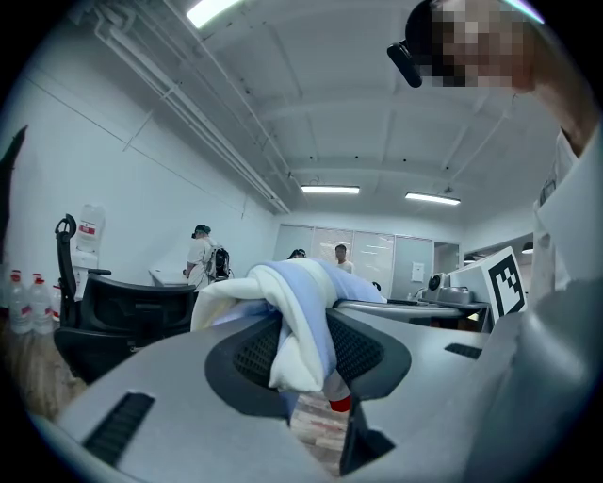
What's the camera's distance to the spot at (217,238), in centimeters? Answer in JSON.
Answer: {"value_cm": 234.1}
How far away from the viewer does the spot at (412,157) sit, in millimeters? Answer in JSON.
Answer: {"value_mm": 2197}
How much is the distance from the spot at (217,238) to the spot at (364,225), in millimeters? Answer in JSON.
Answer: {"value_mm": 3278}
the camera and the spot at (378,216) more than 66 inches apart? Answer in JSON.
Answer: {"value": true}
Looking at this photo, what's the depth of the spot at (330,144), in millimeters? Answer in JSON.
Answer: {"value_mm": 2504}
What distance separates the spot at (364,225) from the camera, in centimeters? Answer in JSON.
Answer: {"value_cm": 339.4}
